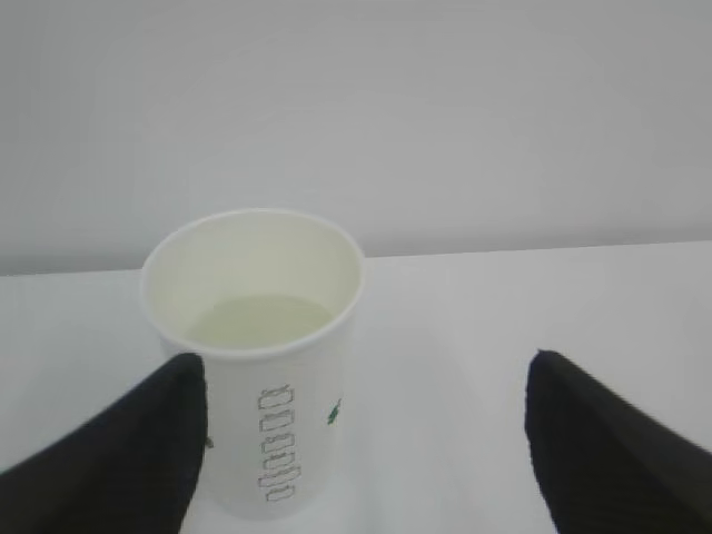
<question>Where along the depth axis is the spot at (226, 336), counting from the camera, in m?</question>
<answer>0.235 meters</answer>
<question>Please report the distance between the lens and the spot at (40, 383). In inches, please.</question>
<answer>12.3 inches</answer>
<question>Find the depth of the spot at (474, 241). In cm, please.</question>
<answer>46.3 centimeters</answer>
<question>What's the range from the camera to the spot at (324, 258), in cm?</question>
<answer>23.5 centimeters</answer>
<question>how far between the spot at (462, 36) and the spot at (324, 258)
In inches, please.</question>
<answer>8.1 inches</answer>
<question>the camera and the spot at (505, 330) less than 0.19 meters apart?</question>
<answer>no</answer>
